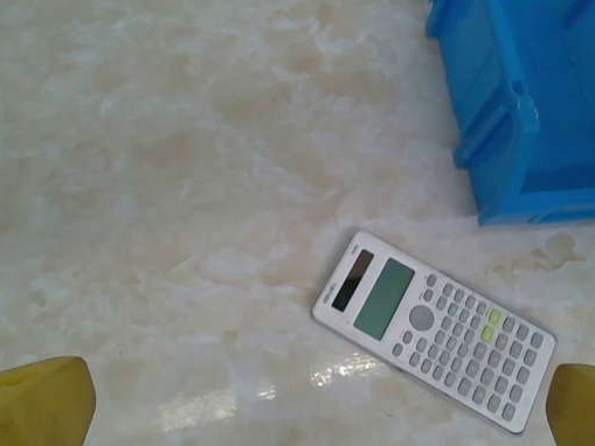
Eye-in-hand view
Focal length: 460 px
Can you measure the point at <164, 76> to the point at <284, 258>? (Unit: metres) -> Straight line: 0.200 m.
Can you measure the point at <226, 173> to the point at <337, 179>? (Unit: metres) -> Straight line: 0.093 m.
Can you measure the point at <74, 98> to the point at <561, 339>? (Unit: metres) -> Straight line: 0.450 m.
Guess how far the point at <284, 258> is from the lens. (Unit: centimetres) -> Its depth is about 36.4 cm.
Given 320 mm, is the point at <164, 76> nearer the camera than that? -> no
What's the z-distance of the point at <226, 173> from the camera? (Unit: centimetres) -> About 38.6 cm from the camera.
